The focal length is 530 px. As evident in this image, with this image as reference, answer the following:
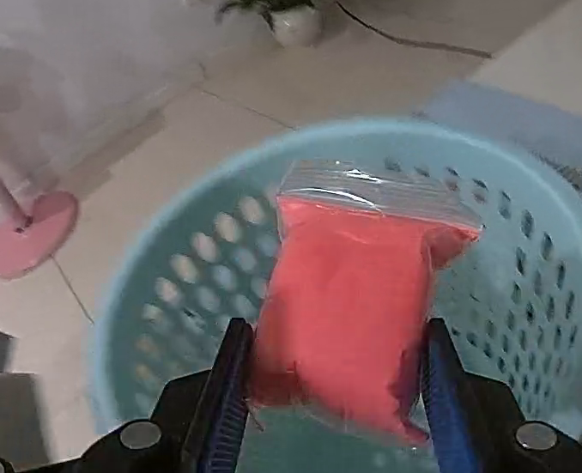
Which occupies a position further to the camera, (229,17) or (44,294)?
(229,17)

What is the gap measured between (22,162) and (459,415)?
74.07 inches

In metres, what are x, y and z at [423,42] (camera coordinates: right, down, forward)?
(0.454, -0.674, 1.711)

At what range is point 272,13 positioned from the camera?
1804 millimetres

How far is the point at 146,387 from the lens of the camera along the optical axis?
0.884 feet

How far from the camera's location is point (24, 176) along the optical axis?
1.70 meters

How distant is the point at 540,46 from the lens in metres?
0.81

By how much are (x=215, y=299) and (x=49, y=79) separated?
61.89 inches

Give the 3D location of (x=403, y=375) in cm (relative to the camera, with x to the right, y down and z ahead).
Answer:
(2.4, 3.0, 10.9)

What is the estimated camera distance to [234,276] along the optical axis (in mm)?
372

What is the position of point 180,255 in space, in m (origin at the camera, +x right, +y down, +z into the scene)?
(-0.071, 0.012, 0.335)

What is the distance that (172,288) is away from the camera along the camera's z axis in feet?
1.08

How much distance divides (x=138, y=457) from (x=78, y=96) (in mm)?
1851

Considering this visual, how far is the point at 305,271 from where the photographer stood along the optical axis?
12.5cm

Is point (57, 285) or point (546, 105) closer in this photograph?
point (546, 105)

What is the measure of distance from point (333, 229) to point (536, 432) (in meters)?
0.07

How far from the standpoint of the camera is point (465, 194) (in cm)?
32.0

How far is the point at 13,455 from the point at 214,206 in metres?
0.21

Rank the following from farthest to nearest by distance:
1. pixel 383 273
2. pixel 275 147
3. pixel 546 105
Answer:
pixel 546 105 → pixel 275 147 → pixel 383 273

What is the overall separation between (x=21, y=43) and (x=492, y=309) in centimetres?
167.8

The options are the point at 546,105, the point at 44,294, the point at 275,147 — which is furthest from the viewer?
the point at 44,294

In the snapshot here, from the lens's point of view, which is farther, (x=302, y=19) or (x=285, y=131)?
(x=302, y=19)

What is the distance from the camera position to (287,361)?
4.56 inches
